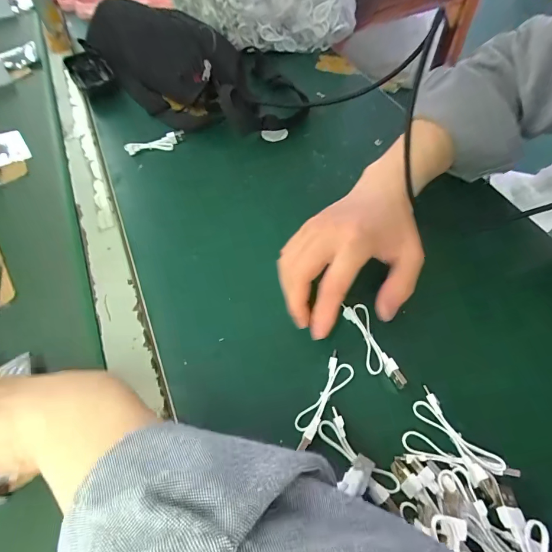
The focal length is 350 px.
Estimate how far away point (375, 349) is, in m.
0.281
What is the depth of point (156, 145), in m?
0.433
